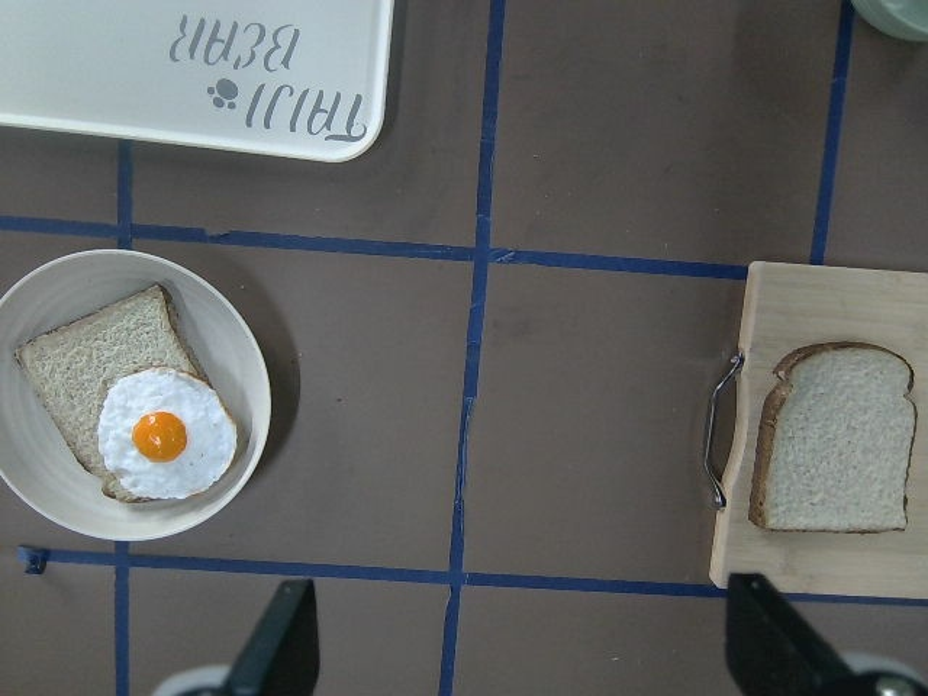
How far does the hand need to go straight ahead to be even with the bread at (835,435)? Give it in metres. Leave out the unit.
0.308
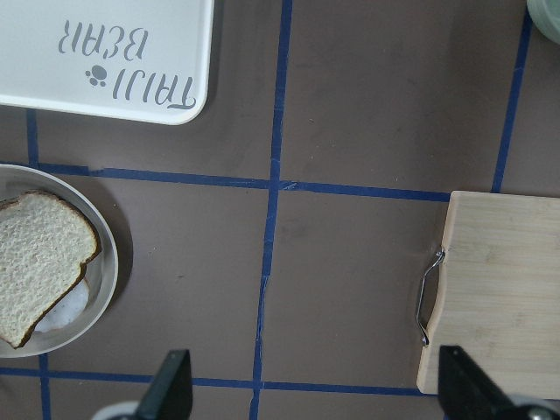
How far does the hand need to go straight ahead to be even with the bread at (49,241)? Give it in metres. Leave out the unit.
0.253
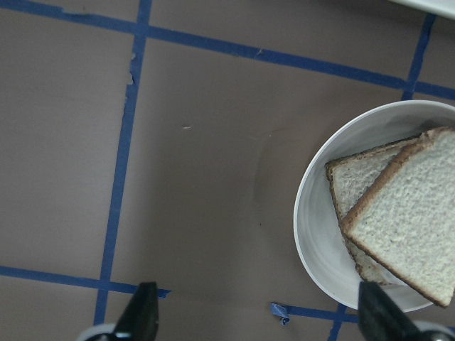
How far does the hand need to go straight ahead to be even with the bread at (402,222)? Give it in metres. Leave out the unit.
0.126
